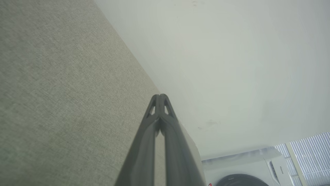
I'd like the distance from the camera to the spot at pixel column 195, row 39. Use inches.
Roughly 21.6 in from the viewpoint.

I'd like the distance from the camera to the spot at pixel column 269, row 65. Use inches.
Roughly 23.6 in from the viewpoint.

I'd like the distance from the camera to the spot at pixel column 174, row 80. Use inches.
Roughly 26.2 in from the viewpoint.

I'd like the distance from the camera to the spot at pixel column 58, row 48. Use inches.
Roughly 6.5 in from the viewpoint.

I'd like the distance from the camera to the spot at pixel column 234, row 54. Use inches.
Roughly 22.8 in from the viewpoint.

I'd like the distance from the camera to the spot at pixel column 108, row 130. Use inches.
Roughly 7.4 in from the viewpoint.

